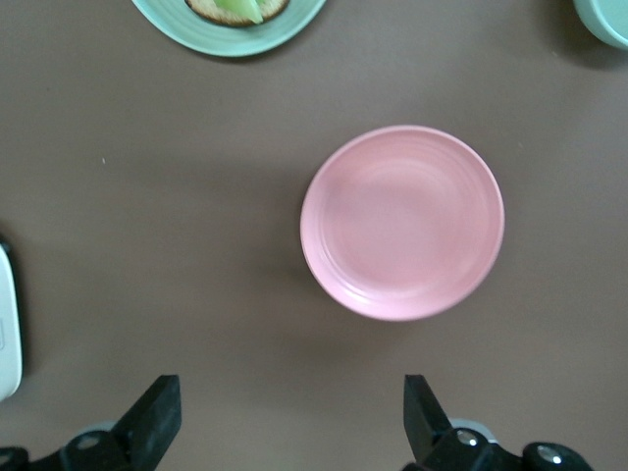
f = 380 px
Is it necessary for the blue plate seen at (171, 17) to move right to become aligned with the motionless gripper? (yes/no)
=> Yes.
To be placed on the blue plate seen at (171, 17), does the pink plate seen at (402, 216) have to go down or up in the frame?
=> Up.
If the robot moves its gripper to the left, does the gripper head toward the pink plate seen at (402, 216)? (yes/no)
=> No.
